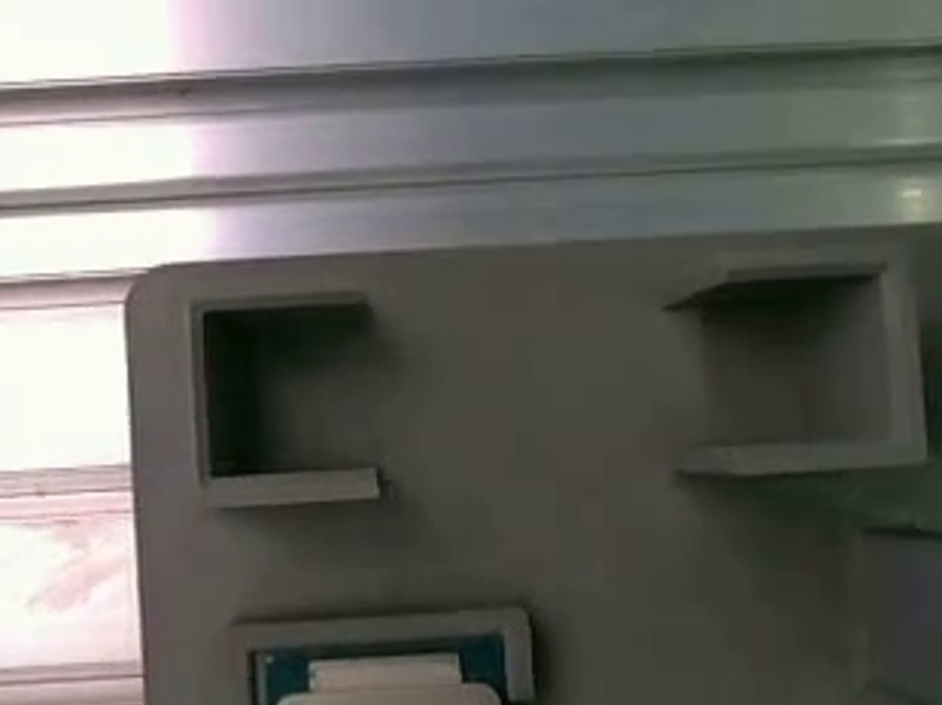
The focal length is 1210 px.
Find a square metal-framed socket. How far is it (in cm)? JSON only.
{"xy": [803, 338], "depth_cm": 23.7}
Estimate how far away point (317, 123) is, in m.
0.250
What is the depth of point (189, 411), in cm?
20.2
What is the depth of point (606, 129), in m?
0.251
